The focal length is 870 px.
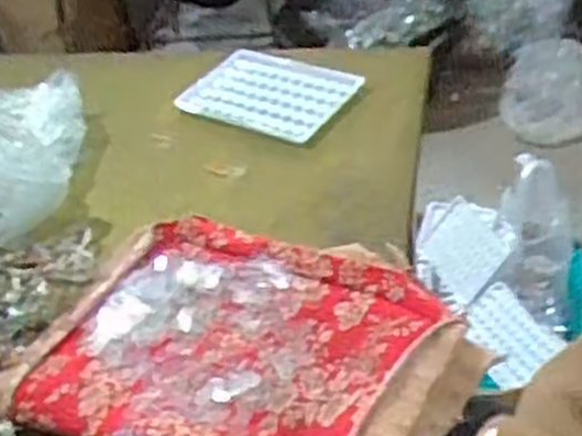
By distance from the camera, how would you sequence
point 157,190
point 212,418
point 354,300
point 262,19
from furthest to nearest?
1. point 262,19
2. point 157,190
3. point 354,300
4. point 212,418

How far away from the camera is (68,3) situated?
5.957ft

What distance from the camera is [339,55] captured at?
0.711 metres

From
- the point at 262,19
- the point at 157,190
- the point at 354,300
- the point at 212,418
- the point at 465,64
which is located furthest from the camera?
the point at 262,19

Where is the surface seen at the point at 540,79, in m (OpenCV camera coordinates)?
(0.540, -0.300, 1.862)

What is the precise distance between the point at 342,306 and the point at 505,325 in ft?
1.933

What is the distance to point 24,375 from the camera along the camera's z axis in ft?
1.552

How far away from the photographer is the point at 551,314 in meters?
1.048

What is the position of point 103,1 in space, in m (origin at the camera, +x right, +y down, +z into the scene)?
(-0.370, -0.429, 1.732)

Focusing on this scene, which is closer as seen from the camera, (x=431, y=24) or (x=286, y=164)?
(x=286, y=164)

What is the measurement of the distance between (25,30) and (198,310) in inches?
63.82

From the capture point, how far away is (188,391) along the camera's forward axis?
1.516ft

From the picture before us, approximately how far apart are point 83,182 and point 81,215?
25 mm

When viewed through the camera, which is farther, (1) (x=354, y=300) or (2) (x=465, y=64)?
(2) (x=465, y=64)

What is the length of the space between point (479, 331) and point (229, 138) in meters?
0.474

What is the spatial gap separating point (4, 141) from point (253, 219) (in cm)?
17.3

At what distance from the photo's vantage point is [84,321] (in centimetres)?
50.6

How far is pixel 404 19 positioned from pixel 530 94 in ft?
1.081

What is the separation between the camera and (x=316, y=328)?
0.483m

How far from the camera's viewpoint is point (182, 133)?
0.689m

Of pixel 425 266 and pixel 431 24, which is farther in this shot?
pixel 431 24

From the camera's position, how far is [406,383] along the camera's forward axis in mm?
443

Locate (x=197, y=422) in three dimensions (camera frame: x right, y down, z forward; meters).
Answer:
(-0.048, 0.104, 0.444)
